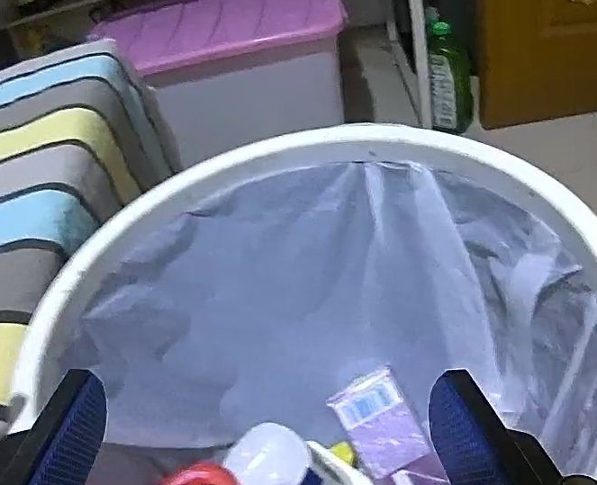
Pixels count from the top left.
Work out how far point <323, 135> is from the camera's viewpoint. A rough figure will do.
28 cm.
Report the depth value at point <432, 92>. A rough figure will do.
108 cm.
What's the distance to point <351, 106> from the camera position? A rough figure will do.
129 cm.
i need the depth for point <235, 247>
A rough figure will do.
29 cm.
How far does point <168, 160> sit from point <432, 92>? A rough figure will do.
71 cm.
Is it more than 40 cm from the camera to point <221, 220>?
Nope.
